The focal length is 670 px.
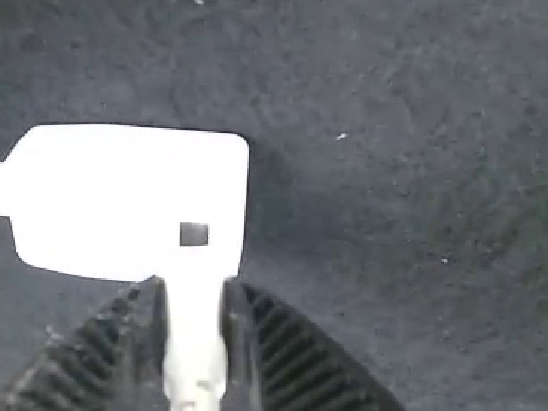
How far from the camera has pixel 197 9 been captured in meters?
0.130

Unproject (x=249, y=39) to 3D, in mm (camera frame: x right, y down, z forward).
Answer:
(-5, -33, 133)

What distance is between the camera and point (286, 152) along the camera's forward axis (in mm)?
147

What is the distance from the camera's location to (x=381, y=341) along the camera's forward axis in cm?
17.7

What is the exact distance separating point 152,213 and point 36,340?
6.8cm

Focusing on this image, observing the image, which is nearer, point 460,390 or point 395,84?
point 395,84

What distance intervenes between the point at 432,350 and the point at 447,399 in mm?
19

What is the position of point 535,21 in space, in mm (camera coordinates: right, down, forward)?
(48, -34, 129)

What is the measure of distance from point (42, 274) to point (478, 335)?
11.1 centimetres

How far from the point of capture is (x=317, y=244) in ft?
0.525

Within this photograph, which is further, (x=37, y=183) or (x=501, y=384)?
(x=501, y=384)

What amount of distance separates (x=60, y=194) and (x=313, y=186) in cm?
5.5

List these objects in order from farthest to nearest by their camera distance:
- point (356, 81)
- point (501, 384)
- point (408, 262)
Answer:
point (501, 384)
point (408, 262)
point (356, 81)

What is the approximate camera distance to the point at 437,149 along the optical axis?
0.476 ft

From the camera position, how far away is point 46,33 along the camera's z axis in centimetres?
13.4

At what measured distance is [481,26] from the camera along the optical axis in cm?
13.0

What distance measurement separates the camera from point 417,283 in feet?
0.542

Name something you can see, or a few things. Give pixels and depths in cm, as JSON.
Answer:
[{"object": "plug", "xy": [194, 386], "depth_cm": 12.1}]
